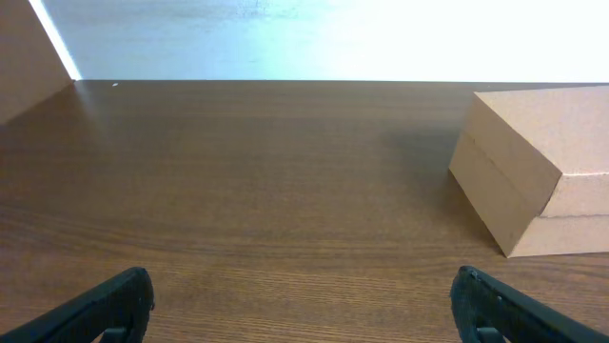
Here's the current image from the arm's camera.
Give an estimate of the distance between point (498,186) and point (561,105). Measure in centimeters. 9
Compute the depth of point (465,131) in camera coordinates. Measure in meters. 0.33
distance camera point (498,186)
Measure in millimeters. 291
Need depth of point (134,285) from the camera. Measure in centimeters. 9
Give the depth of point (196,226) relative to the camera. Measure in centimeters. 32
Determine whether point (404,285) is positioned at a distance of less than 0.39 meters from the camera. yes
